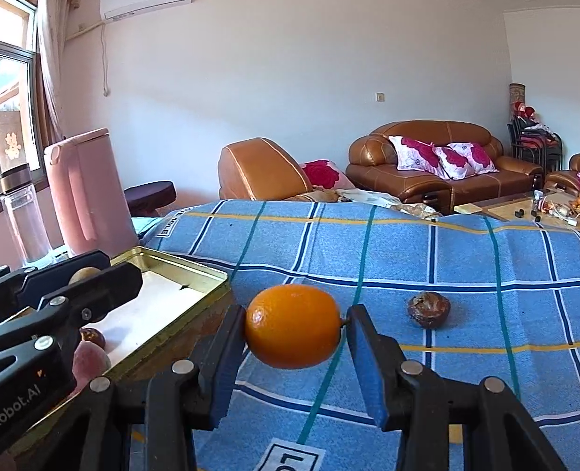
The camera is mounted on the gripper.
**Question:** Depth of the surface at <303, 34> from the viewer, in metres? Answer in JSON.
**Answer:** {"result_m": 2.141}

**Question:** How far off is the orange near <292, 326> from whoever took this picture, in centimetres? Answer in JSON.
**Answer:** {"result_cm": 10.1}

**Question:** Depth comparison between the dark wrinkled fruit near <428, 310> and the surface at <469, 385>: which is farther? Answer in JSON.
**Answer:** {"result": "dark wrinkled fruit near <428, 310>"}

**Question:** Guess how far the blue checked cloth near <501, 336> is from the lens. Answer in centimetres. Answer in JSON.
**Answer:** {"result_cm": 20.1}

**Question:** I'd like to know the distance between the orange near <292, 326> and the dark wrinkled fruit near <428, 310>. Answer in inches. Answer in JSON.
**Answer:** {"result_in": 7.4}

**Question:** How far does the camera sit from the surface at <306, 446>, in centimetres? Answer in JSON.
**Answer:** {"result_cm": 15.0}

